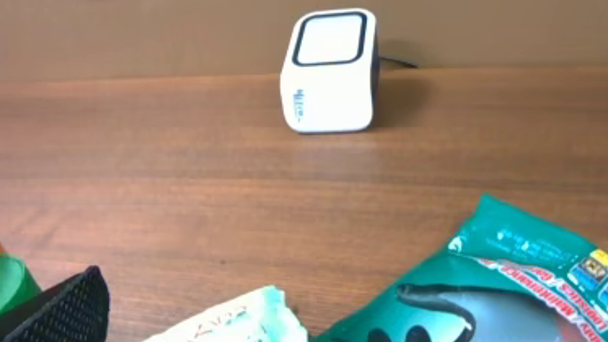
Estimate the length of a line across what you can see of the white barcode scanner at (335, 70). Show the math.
True size: about 9.4 cm
Edges: (282, 70), (378, 70)
Apparent size = 378 - 282 = 96 px
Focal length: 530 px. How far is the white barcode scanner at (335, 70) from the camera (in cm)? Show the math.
Depth = focal length * true size / apparent size = 530 * 9.4 / 96 = 51.9 cm
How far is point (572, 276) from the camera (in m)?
0.290
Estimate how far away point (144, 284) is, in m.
0.365
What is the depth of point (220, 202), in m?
0.441
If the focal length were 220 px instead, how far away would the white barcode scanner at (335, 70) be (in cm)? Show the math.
Depth = focal length * true size / apparent size = 220 * 9.4 / 96 = 21.5 cm
